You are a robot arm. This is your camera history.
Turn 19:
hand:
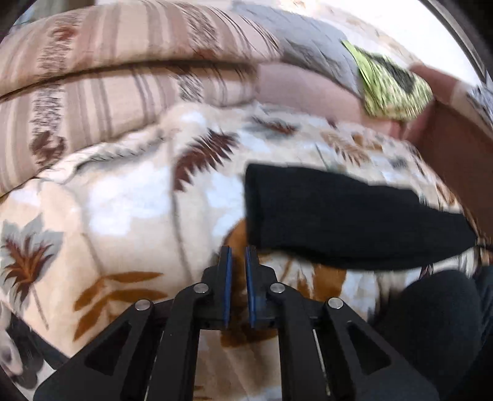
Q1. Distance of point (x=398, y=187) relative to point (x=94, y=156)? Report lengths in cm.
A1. 49.9

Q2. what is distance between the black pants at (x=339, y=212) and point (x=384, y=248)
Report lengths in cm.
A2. 6.7

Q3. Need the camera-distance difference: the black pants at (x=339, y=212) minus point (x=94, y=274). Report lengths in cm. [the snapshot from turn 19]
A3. 6.2

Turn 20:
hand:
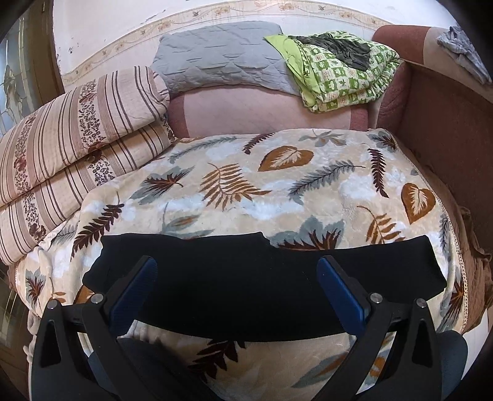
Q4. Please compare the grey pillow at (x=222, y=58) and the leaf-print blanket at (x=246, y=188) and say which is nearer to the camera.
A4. leaf-print blanket

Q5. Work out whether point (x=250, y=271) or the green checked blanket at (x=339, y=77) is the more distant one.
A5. green checked blanket at (x=339, y=77)

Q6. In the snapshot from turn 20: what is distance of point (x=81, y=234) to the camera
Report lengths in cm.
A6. 29.1

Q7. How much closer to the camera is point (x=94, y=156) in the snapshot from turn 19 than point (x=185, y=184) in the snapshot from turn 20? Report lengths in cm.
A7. 20.0

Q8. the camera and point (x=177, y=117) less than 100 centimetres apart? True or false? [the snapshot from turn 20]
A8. true

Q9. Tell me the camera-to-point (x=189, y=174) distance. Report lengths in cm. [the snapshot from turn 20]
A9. 44.6

